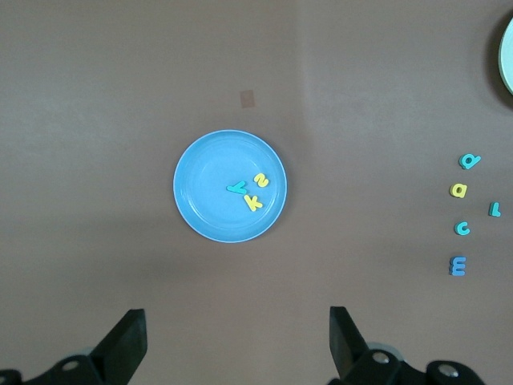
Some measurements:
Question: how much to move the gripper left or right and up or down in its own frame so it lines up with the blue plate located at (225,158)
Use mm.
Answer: 50mm left; 95mm up

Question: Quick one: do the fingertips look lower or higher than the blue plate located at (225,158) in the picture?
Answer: lower

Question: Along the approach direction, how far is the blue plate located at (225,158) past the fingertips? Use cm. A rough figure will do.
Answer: approximately 40cm

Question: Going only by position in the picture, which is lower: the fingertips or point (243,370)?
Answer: point (243,370)

